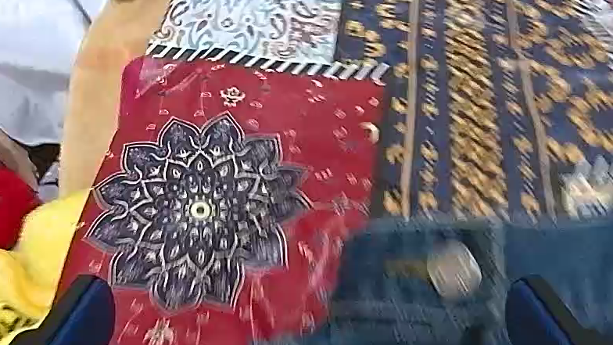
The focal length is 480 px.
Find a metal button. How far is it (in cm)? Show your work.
Location: (453, 270)
Edge pixels: (432, 283), (475, 258)
Size in the image = √((475 - 432)² + (283 - 258)²) = 50 px
Physical size ≈ 1.7 cm
Depth = focal length · physical size / size in the image = 480 · 1.7 / 50 = 16.3 cm
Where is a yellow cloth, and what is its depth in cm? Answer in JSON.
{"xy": [1, 291], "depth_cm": 25.2}
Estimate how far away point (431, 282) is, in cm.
15.7
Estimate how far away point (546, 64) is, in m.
0.28
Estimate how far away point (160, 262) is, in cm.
23.1
